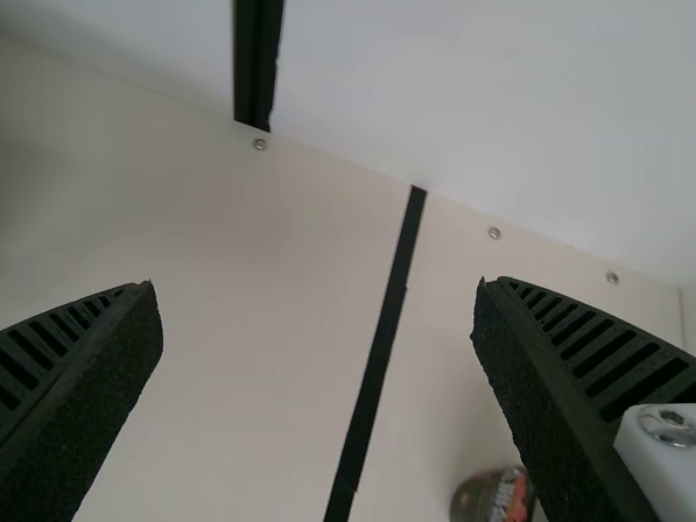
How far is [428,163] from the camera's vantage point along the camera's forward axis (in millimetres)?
446

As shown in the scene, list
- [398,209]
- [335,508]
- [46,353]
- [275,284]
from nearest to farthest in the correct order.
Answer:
[46,353], [335,508], [275,284], [398,209]

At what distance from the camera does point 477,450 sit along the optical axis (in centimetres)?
38.0

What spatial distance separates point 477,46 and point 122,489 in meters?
0.401

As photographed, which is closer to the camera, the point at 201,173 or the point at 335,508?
the point at 335,508

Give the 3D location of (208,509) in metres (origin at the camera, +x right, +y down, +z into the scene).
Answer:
(-0.099, 0.176, 0.320)

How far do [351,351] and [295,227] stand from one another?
4.94 inches

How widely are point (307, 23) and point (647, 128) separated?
274mm

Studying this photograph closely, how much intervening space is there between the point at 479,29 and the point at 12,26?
436 mm

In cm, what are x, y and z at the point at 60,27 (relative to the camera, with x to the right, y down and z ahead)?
(-26.6, -21.6, 42.1)

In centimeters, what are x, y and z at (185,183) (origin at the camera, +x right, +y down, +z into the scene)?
(-15.0, -7.2, 42.3)

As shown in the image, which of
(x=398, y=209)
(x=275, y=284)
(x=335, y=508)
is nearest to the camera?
(x=335, y=508)

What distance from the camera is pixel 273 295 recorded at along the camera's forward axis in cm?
39.6

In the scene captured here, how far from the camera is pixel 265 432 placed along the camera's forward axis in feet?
1.146

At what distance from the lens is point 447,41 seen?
33.2 cm

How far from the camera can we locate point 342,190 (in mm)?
457

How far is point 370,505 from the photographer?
34.5 centimetres

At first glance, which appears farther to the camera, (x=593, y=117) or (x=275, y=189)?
(x=275, y=189)

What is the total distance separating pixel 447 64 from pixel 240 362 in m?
0.283

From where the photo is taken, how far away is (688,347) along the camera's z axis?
1.536 ft

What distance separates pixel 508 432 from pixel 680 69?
30.4cm

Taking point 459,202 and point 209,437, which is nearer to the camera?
point 209,437

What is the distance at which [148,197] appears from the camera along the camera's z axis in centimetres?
40.9
